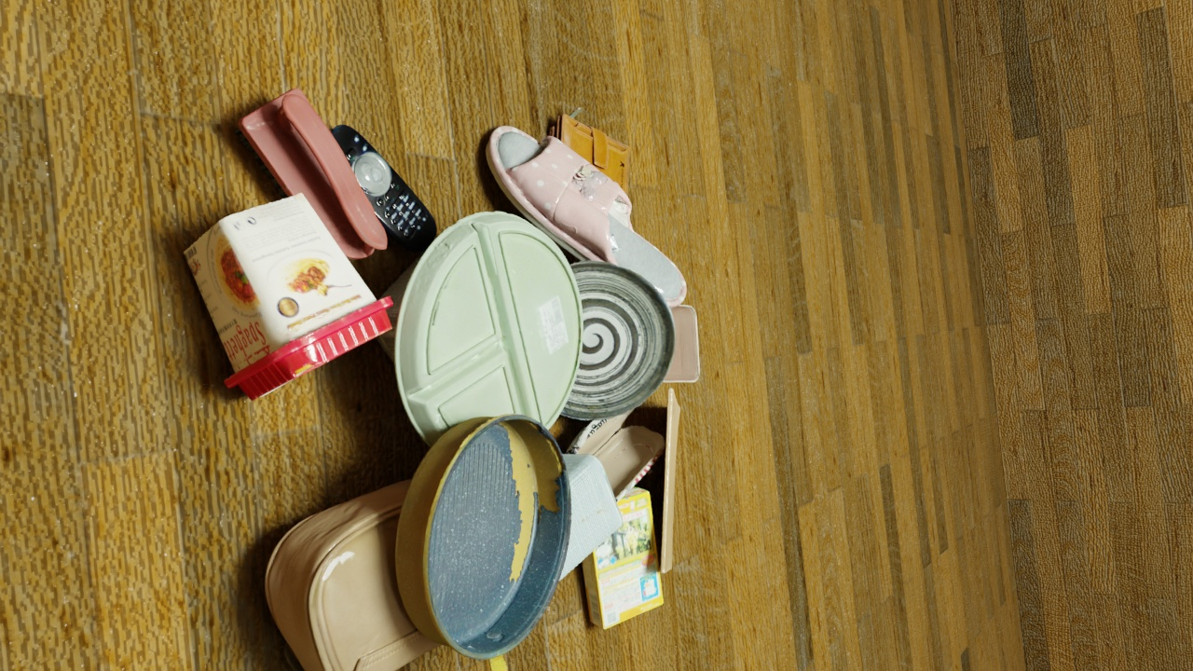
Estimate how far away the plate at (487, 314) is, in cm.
76.6
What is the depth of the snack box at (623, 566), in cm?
97.4
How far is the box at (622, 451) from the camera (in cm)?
97.7
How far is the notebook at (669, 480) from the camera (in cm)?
104.8
